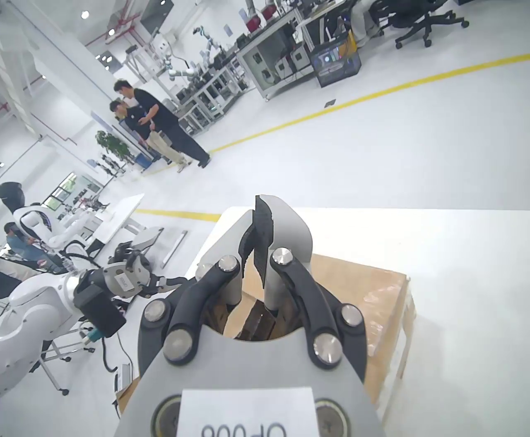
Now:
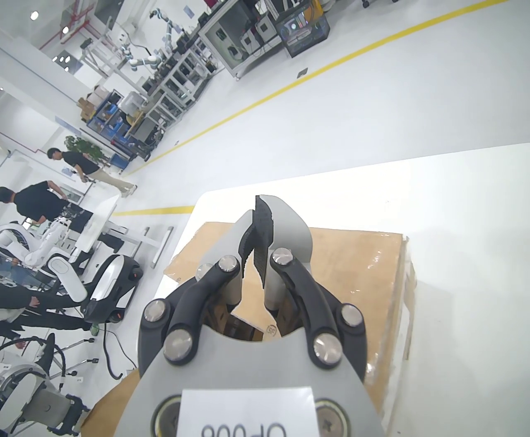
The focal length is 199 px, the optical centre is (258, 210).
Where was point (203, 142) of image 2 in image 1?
[226, 155]
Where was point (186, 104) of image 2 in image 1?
[214, 116]
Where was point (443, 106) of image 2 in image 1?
[462, 154]
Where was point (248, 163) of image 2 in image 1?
[267, 181]
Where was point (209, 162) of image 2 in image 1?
[229, 174]
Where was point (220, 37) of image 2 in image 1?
[256, 60]
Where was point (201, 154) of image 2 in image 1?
[222, 166]
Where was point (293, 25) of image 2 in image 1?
[326, 58]
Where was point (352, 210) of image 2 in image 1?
[366, 245]
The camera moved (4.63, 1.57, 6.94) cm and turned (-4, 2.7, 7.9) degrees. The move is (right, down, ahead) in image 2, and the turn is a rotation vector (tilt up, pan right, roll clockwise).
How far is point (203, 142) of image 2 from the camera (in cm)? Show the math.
Same point in image 1: (226, 155)
Lens distortion: small
Corrected for the turn = (226, 155) rotated by (4, -2.7, -7.9) degrees = (207, 145)
Parallax in x = 207 - 203 = 4 px, too small to triangulate
Estimated depth ≈ 297.9 cm
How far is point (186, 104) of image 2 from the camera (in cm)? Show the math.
Same point in image 1: (214, 116)
Lens distortion: small
Corrected for the turn = (214, 116) rotated by (4, -2.7, -7.9) degrees = (188, 105)
Parallax in x = 188 - 186 = 2 px, too small to triangulate
Estimated depth ≈ 482.3 cm
